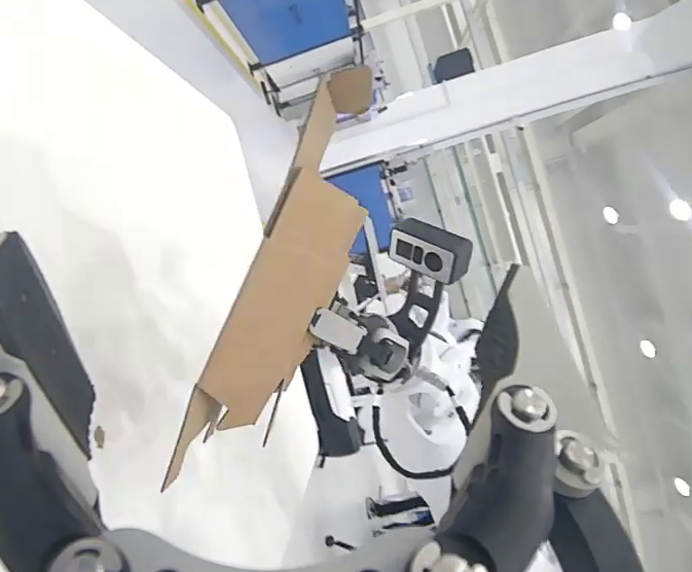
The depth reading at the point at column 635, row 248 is six hundred seven centimetres.
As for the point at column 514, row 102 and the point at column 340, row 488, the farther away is the point at column 514, row 102.
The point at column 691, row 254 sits five hundred fifty-four centimetres from the camera.
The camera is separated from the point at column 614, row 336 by six hundred forty-eight centimetres.
